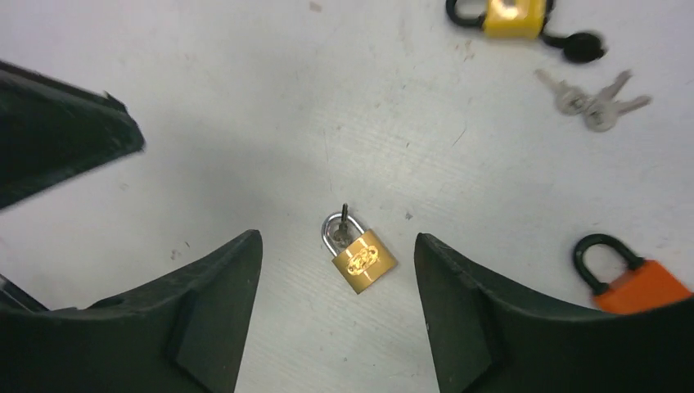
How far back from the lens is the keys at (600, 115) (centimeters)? Approx. 22.9 centimeters.
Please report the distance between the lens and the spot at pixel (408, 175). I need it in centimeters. Approx. 25.9 centimeters.
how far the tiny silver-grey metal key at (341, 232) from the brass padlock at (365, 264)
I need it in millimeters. Approx. 32 millimeters.
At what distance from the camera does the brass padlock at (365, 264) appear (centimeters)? Approx. 24.9 centimeters.
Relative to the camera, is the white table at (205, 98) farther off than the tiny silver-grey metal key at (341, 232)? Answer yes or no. Yes.
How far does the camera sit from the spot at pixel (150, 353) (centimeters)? Approx. 6.3 centimeters.
